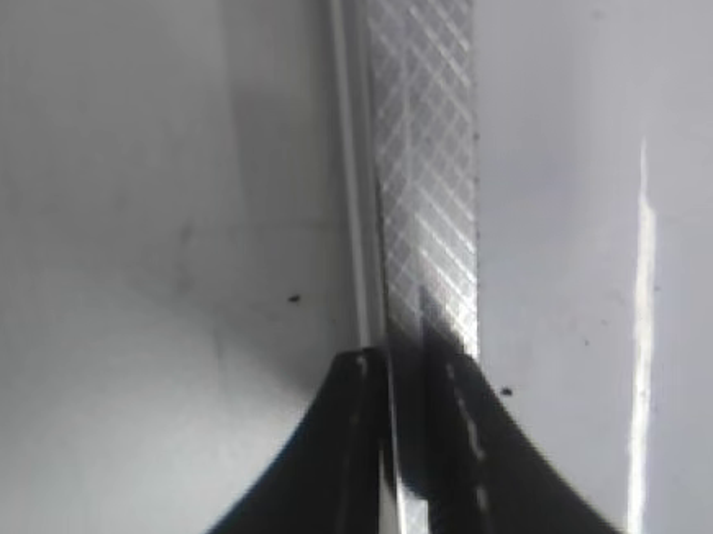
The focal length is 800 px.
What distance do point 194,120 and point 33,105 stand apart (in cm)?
2.0

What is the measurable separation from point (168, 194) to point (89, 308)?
0.79 inches

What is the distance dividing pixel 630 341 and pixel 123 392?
0.270 feet

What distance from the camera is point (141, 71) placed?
10.4cm

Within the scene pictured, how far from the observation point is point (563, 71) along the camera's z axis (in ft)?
0.384

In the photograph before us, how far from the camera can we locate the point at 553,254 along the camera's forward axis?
128mm

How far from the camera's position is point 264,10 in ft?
0.340

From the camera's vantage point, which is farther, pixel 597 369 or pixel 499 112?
pixel 597 369

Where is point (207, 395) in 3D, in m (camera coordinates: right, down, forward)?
(-0.023, 0.019, 0.125)

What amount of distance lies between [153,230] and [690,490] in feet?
0.366

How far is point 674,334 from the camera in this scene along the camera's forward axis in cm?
14.0

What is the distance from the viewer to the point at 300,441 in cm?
9.3

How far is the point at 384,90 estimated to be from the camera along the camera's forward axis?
106 millimetres

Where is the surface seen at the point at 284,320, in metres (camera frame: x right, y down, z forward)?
(-0.011, 0.008, 0.122)

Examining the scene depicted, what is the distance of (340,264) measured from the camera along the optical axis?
12.0 centimetres

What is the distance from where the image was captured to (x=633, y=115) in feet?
0.401

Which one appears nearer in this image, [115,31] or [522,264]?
[115,31]

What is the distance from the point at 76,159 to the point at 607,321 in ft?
0.285

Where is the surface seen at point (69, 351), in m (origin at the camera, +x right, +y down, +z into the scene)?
(-0.040, 0.012, 0.117)
